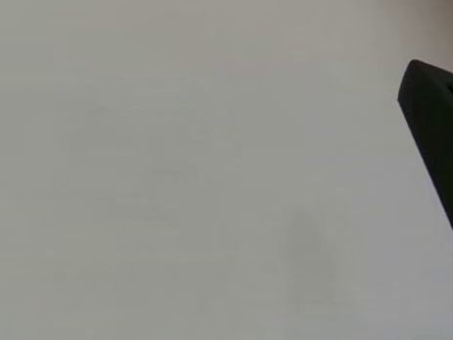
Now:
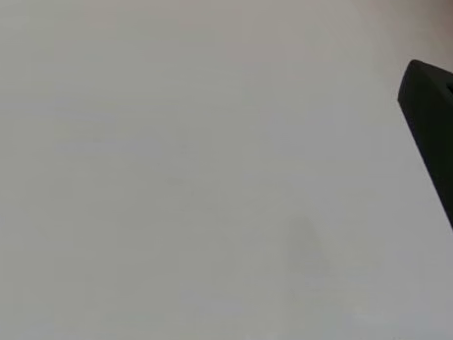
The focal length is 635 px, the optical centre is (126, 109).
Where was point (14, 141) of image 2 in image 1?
[15, 140]
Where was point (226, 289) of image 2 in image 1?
[229, 289]
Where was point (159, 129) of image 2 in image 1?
[161, 128]
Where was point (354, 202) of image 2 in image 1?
[358, 202]
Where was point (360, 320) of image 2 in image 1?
[364, 321]
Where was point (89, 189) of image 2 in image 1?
[91, 188]
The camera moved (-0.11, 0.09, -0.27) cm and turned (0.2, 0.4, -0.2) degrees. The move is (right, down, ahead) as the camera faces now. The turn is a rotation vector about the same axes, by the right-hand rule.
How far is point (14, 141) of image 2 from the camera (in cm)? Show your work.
Match in image 1: (15, 140)
Lens distortion: small
With the camera's turn undone = (15, 140) rotated by (-0.2, -0.4, 0.2) degrees = (10, 142)
Disparity in x = 10 - 14 = -4 px, too small to triangulate
Estimated depth ≈ 37.1 cm
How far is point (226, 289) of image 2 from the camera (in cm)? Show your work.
Match in image 1: (229, 289)
Lens distortion: small
With the camera's turn undone = (229, 289) rotated by (-0.2, -0.4, 0.2) degrees = (224, 292)
Disparity in y = 292 - 289 = 3 px, too small to triangulate
Estimated depth ≈ 31.1 cm
